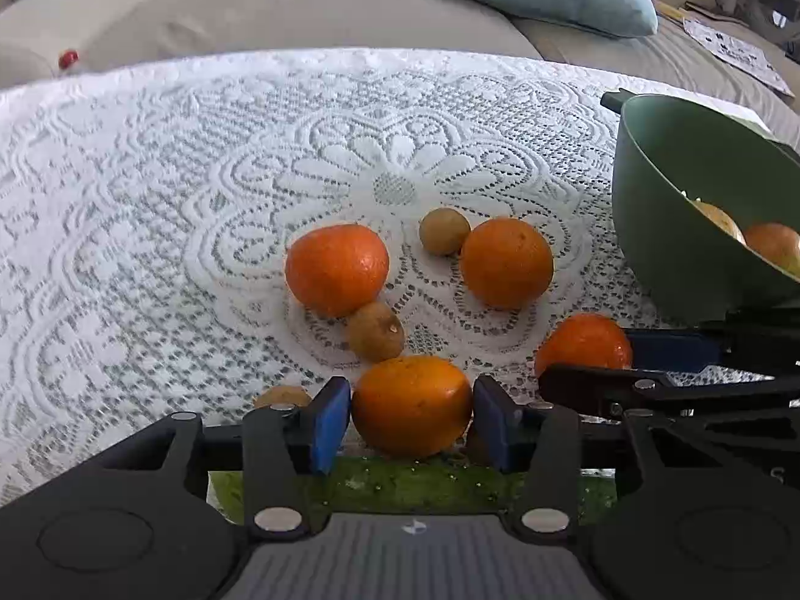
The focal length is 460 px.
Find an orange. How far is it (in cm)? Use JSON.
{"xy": [412, 404], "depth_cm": 13.7}
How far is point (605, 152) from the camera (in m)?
0.360
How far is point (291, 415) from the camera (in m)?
0.104
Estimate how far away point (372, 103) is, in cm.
37.1
